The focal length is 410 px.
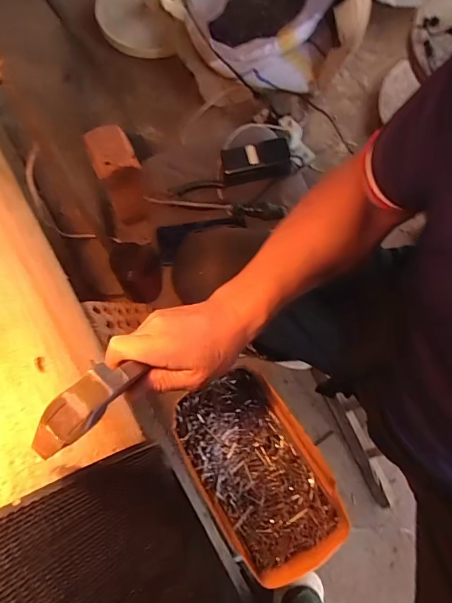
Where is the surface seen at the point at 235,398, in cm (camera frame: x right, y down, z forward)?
(1.1, 11.5, 49.5)

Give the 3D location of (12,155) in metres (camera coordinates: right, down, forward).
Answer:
(-0.588, -0.404, 1.118)

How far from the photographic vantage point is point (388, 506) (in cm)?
81.0

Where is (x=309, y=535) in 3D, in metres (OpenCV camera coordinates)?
(0.088, 0.248, 0.446)

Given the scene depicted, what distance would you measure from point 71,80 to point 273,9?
58.6cm

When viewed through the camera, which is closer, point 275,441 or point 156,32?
point 275,441

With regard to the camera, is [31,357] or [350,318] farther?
[350,318]

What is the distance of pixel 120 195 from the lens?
2.875 ft

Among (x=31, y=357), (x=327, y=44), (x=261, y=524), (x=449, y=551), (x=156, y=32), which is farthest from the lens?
(x=156, y=32)

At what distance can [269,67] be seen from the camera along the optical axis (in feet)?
3.327

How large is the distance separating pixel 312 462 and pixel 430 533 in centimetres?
20.1

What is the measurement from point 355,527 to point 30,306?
762mm

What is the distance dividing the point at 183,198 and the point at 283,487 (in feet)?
1.719

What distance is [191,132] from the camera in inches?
43.83

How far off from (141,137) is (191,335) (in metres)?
0.858

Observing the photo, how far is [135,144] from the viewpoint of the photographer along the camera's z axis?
106.4cm

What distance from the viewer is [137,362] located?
344mm

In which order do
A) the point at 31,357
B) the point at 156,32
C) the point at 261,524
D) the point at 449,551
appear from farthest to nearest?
1. the point at 156,32
2. the point at 449,551
3. the point at 261,524
4. the point at 31,357

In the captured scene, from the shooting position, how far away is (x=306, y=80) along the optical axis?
106.6cm

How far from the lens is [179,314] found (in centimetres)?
38.5

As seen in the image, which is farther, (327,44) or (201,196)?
(327,44)

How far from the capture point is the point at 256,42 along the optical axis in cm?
98.3

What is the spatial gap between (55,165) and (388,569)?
114.9cm
